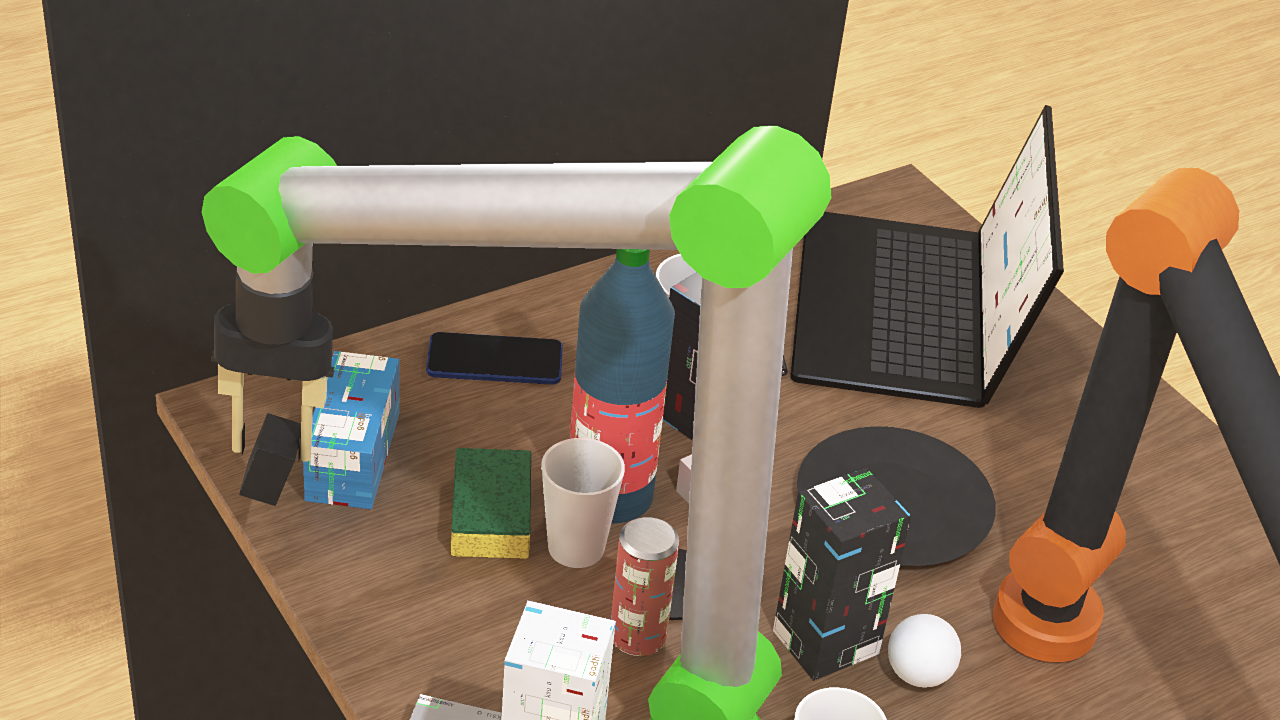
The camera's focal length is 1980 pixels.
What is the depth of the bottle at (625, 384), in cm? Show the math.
True span: about 8.6 cm
Opposite edges: (574, 379), (665, 389)
Span in pixels = sqrt((665 - 574)^2 + (389 - 379)^2) = 92 px
Distance from the camera = focal length * true span / span in pixels = 1980 * 8.6 / 92 = 185.1 cm
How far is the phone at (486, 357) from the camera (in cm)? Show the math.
True span: about 14.2 cm
Opposite edges: (428, 354), (561, 362)
Span in pixels = sqrt((561 - 428)^2 + (362 - 354)^2) = 133 px
Distance from the camera = focal length * true span / span in pixels = 1980 * 14.2 / 133 = 211.4 cm
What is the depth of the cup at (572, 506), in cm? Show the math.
True span: about 12.2 cm
Opposite edges: (558, 562), (590, 439)
Span in pixels = sqrt((590 - 558)^2 + (562 - 439)^2) = 127 px
Distance from the camera = focal length * true span / span in pixels = 1980 * 12.2 / 127 = 190.2 cm
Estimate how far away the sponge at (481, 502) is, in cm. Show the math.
True span: about 7.4 cm
Opposite edges: (453, 501), (530, 504)
Span in pixels = sqrt((530 - 453)^2 + (504 - 501)^2) = 77 px
Distance from the camera = focal length * true span / span in pixels = 1980 * 7.4 / 77 = 190.3 cm
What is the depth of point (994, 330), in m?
2.15
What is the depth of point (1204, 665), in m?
1.86
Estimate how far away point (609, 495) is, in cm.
183.4
